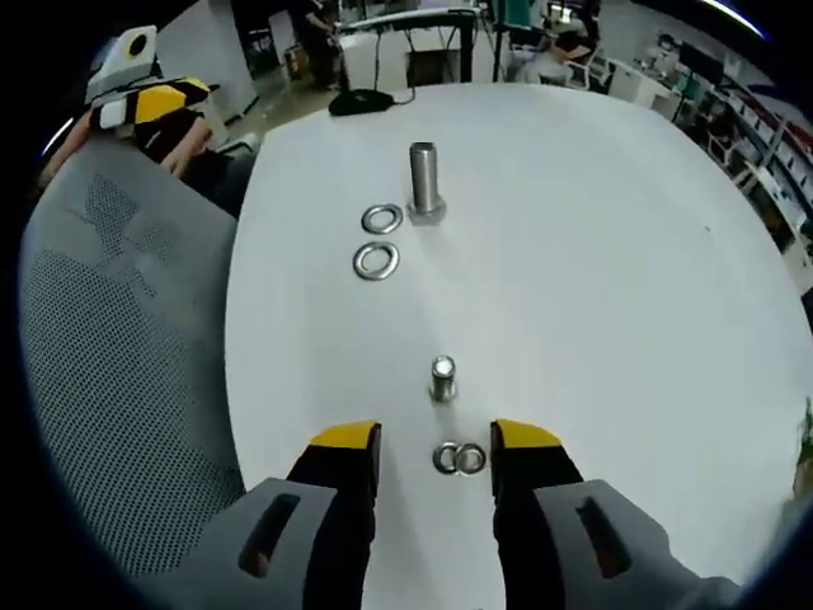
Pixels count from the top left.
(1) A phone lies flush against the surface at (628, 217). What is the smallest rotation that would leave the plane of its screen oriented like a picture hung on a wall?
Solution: About 90°.
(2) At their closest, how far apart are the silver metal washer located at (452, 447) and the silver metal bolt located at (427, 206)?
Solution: About 6.4 inches.
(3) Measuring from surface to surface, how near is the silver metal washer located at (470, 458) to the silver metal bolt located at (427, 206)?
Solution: About 6.5 inches.
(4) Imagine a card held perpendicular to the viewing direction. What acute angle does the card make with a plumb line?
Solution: About 62°.
